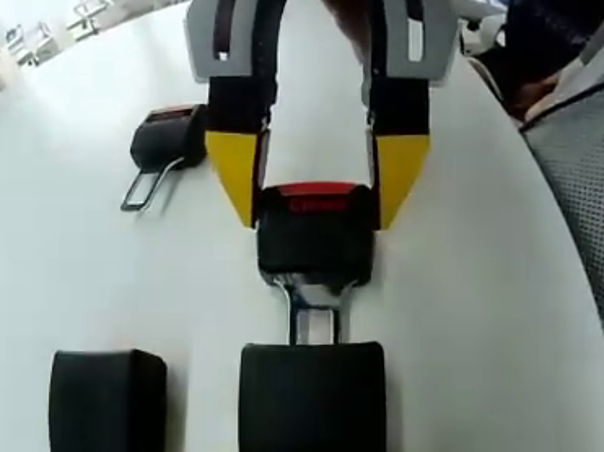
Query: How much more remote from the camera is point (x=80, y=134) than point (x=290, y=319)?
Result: Around 12.8 cm
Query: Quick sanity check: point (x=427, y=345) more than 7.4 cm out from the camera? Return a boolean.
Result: True
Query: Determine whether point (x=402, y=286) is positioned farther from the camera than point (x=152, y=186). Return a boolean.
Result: False
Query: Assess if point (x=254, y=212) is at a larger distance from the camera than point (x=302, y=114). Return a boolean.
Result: False
